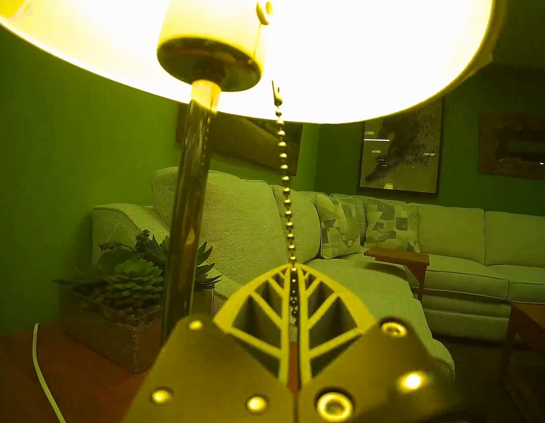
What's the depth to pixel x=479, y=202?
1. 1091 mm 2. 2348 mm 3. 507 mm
2.
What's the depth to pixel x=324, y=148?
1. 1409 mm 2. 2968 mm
2.
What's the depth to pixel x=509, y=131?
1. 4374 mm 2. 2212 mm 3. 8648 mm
2.
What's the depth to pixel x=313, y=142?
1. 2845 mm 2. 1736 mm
1.
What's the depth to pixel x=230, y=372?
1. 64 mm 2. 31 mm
1.
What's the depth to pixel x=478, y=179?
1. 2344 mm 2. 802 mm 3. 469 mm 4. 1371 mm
1.
